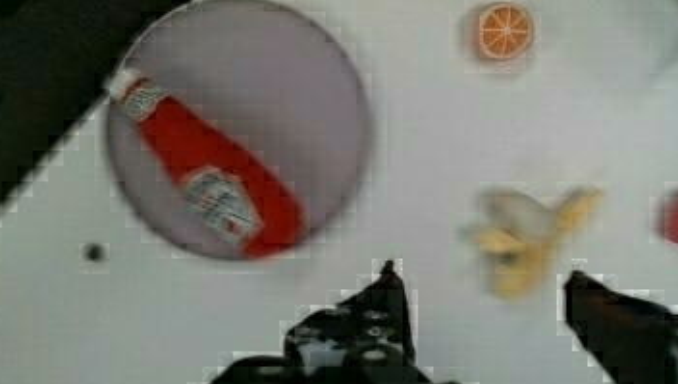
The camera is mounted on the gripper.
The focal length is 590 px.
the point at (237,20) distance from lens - 21.6 inches
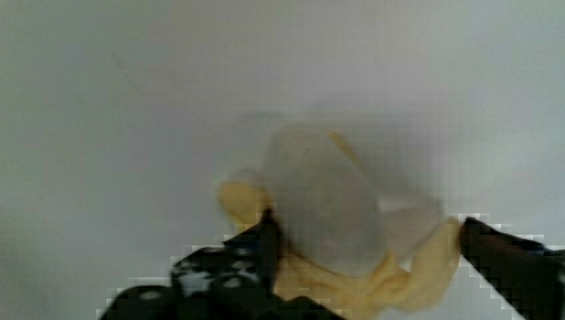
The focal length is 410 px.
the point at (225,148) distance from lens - 6.6 inches
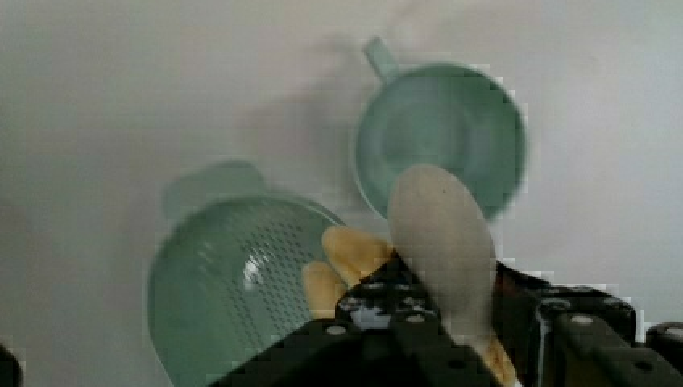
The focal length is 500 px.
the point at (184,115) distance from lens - 16.9 inches
